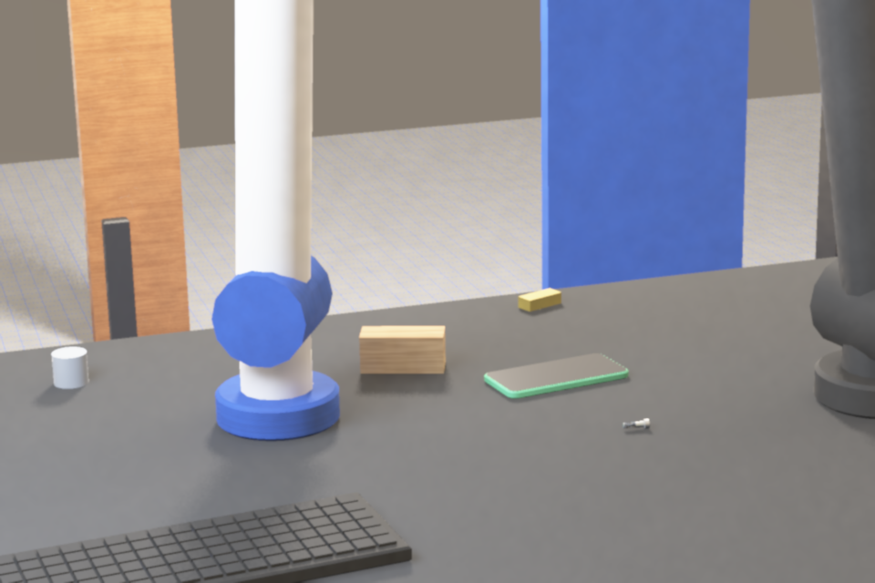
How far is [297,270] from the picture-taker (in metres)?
1.869

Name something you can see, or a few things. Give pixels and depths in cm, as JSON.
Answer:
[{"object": "phone", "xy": [555, 375], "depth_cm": 202.9}]

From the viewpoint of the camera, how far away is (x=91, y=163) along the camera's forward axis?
439.3 centimetres

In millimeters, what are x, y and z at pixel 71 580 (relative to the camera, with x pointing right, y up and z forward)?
(-297, -235, 1557)

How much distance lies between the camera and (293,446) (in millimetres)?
1873

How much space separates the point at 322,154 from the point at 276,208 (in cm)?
457.1

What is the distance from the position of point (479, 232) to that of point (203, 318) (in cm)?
101.4

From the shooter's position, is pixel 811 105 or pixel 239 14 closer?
pixel 239 14

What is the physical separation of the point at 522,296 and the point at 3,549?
0.813 m

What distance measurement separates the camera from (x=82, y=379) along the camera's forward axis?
204.9cm

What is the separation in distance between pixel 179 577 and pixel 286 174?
44.5 centimetres

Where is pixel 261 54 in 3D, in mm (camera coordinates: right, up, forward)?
(-165, 222, 1795)

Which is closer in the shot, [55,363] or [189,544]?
[189,544]

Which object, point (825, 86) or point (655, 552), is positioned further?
point (825, 86)

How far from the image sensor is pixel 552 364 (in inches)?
81.19

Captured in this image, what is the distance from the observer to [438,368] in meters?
2.065

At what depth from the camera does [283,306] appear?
6.069ft

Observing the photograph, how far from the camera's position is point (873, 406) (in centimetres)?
190.5
